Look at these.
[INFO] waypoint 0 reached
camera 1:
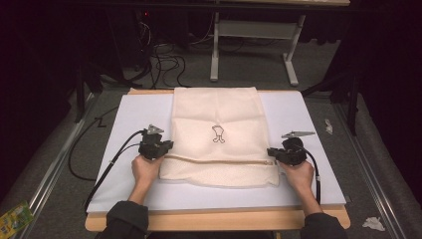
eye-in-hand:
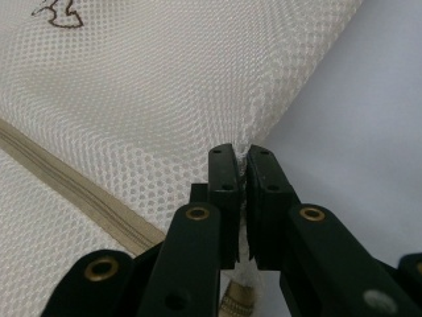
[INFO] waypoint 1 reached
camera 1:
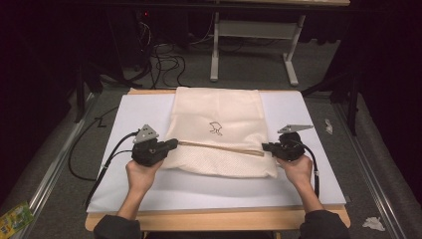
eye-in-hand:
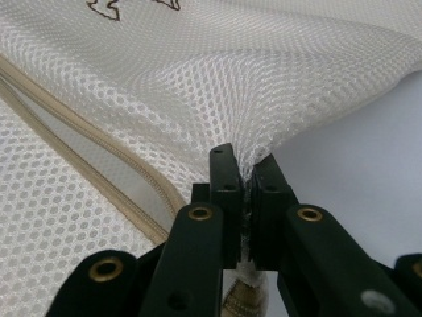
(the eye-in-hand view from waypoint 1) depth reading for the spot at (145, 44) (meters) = 0.201
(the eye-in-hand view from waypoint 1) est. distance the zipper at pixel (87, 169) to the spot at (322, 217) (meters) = 0.100
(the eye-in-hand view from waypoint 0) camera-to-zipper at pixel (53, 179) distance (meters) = 0.160
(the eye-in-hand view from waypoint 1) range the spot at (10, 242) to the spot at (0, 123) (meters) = 0.065
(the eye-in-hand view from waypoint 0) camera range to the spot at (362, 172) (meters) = 0.130
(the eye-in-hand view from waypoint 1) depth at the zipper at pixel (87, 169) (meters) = 0.127
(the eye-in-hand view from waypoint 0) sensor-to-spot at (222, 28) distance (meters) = 0.178
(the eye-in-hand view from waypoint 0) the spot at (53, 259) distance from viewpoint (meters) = 0.132
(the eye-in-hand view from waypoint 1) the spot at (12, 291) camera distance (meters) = 0.096
